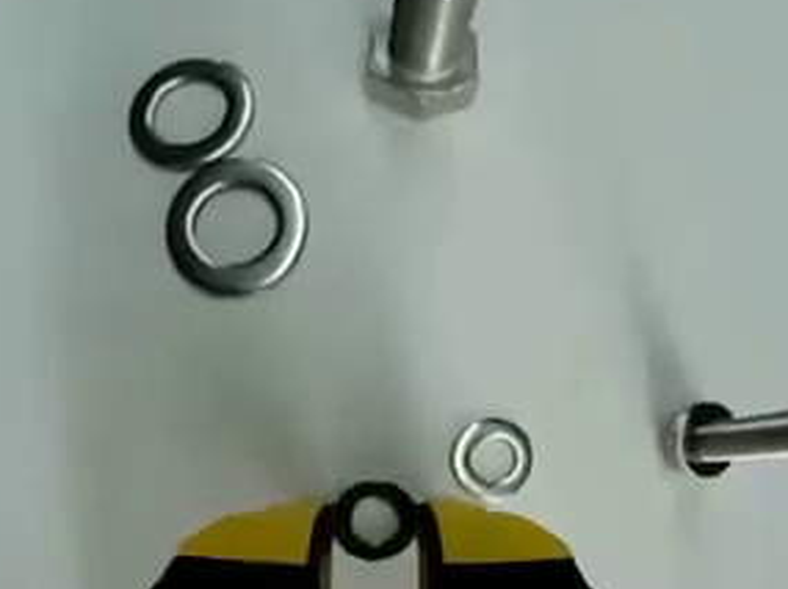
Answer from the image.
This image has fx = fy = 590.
**Which is farther from the spot the photo was taken from, the small metal washer seen at 233,175 or the small shiny washer seen at 485,432?**
the small metal washer

**How far should the jaws open to grab the small metal washer seen at 233,175? Answer in meters.**
0.035 meters

